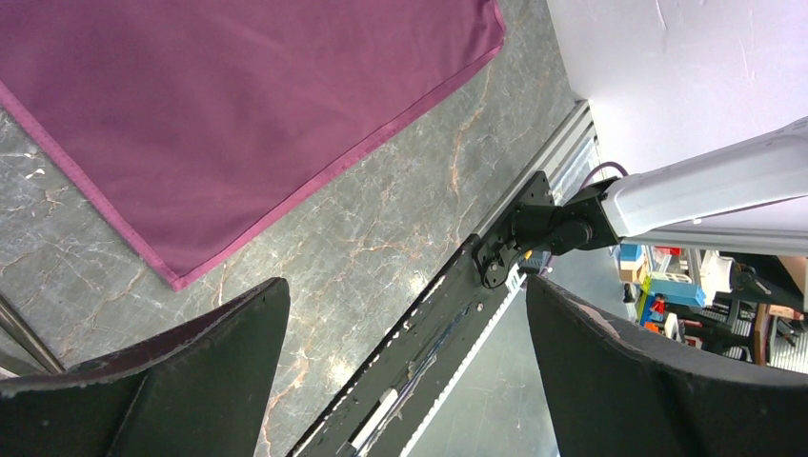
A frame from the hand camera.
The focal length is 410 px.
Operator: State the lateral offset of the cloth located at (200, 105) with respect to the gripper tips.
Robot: left: 15.1 cm
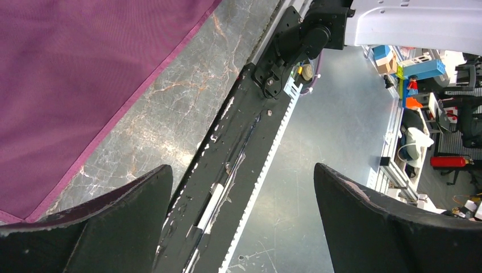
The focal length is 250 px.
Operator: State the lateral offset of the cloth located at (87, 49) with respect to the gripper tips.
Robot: left: 17.7 cm
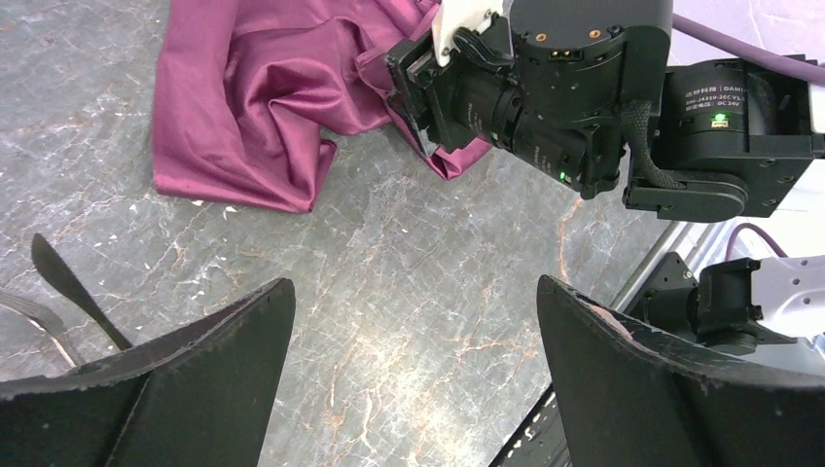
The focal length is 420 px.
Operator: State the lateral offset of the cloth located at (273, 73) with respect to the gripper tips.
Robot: left: 11.6 cm
